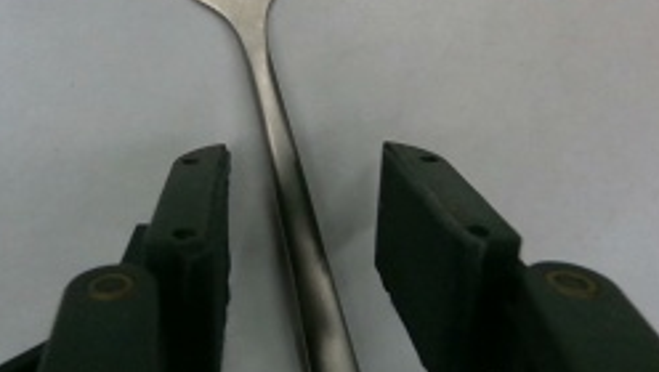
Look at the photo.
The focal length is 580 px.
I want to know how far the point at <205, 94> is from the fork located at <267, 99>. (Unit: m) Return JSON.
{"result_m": 0.012}
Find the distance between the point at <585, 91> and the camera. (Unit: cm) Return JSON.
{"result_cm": 12.8}
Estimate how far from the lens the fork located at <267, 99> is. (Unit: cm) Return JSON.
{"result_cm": 11.2}
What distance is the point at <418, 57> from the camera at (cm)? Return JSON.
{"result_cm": 11.9}
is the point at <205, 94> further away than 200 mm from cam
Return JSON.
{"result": false}
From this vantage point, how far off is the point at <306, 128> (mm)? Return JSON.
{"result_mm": 115}
